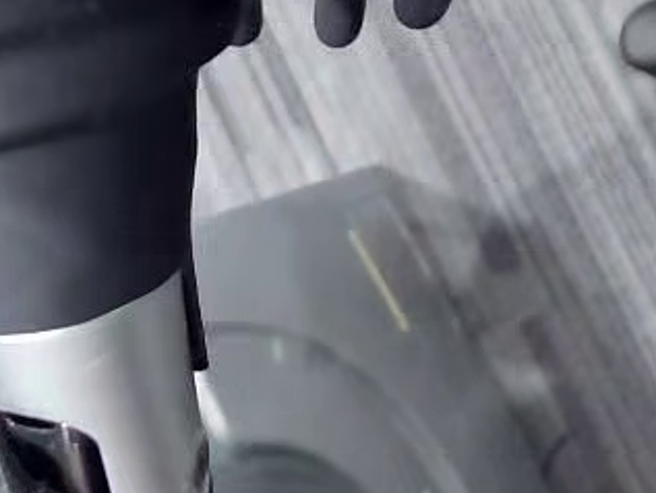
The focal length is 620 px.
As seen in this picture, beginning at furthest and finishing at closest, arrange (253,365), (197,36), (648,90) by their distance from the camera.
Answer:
(648,90), (253,365), (197,36)

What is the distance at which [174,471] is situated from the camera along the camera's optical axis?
72 mm

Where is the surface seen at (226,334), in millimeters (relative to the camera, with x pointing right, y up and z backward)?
(-56, -47, -343)

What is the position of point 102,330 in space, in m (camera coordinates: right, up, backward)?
(-0.022, -0.008, -0.059)

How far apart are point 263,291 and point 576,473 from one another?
42.5 cm

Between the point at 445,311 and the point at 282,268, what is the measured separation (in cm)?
28.0

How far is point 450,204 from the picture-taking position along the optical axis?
63.9 cm

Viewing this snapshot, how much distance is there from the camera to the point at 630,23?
1.819 ft

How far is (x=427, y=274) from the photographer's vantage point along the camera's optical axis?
0.655m

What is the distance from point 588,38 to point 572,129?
0.264ft

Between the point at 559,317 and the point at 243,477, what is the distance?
40.6 centimetres

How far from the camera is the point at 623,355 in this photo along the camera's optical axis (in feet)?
2.034

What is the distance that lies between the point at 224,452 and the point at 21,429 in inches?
10.47

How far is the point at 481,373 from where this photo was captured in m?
0.655

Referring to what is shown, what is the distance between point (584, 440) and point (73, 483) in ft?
2.160

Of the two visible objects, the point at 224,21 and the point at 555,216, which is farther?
the point at 555,216

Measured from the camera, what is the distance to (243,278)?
37.4 centimetres

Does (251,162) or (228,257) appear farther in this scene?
(251,162)

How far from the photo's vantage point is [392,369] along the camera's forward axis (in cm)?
48.5

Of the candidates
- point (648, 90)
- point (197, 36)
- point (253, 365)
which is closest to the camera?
point (197, 36)

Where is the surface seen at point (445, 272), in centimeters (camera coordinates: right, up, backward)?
(11.4, -2.3, -65.4)

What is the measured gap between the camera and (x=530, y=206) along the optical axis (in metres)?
0.616
